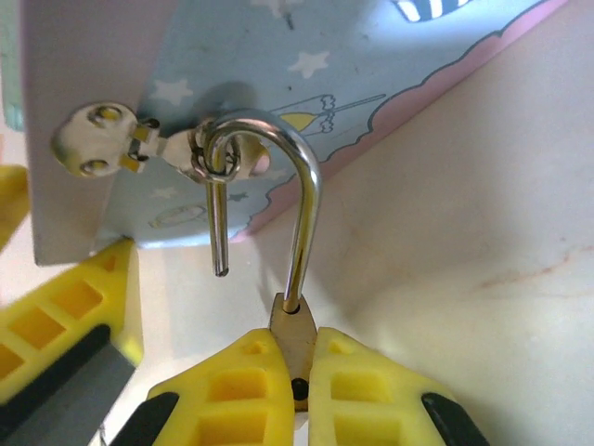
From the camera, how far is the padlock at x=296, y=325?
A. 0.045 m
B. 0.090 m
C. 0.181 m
B

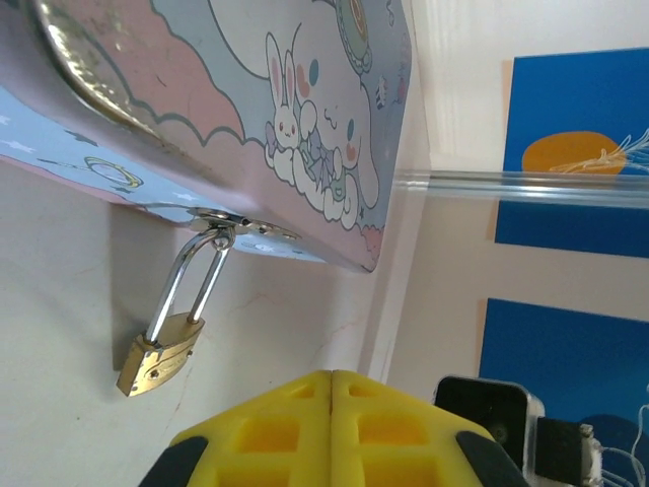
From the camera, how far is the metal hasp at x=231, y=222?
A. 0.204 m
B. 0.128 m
B

